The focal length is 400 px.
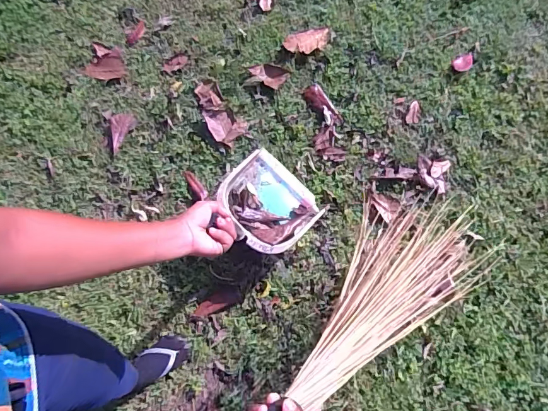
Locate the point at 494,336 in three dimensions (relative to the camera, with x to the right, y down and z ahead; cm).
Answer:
(65.6, 39.0, 117.7)

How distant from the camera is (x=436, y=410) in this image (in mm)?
1110

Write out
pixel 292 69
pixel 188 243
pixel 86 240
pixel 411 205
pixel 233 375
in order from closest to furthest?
1. pixel 86 240
2. pixel 188 243
3. pixel 233 375
4. pixel 411 205
5. pixel 292 69

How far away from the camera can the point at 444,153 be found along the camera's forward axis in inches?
54.02

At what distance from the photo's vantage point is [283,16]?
1.545m

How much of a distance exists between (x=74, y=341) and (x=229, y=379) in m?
0.626

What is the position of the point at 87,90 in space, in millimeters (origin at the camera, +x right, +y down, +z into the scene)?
(-674, -416, 1426)

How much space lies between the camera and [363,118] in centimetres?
140.2

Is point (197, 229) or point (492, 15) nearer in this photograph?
point (197, 229)

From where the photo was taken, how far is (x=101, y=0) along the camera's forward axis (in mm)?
1580

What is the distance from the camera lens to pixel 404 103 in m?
1.422

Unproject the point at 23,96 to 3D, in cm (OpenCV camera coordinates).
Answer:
(-88.5, -38.6, 139.3)

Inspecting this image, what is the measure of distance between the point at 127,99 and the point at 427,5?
47.42 inches

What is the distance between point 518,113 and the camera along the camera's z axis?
1428 mm

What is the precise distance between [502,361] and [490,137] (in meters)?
0.748

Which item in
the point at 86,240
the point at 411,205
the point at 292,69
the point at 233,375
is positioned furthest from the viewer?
the point at 292,69

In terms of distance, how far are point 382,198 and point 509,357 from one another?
58.9 centimetres

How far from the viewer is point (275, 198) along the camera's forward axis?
3.804ft

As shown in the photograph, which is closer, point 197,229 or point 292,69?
point 197,229

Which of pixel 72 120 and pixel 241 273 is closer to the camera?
pixel 241 273

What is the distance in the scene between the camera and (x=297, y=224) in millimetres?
1129

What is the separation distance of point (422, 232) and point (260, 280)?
546 millimetres

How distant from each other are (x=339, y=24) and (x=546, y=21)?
815 mm
